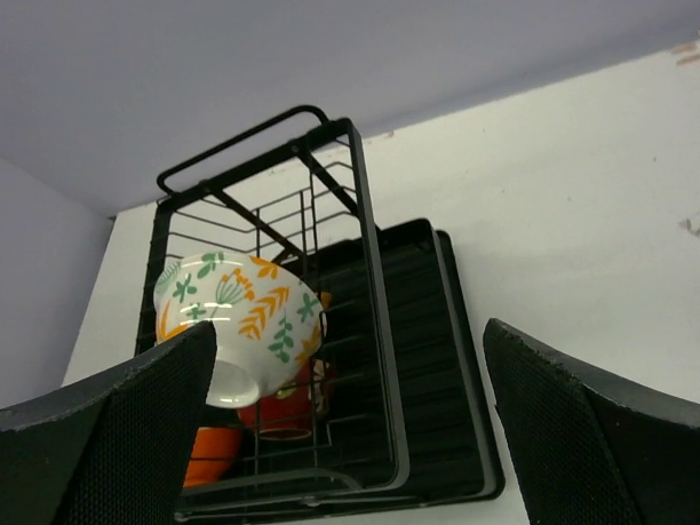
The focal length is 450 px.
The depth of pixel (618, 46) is 59.3 cm.
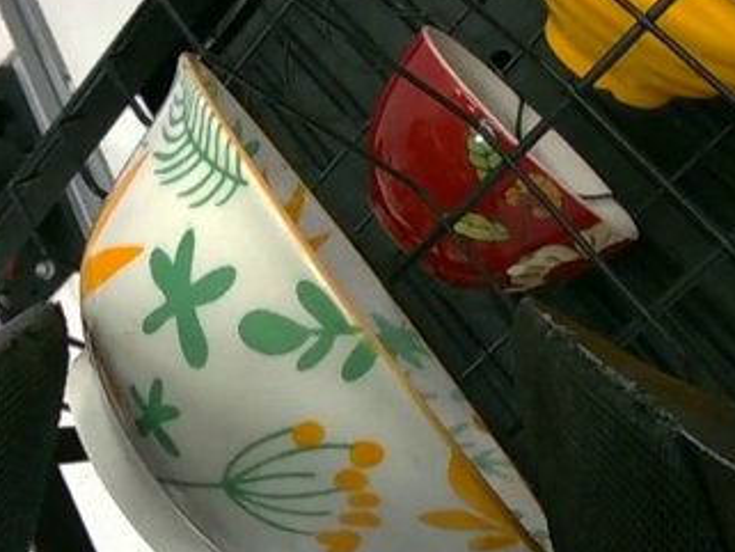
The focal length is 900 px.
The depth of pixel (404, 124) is 33.6 cm.
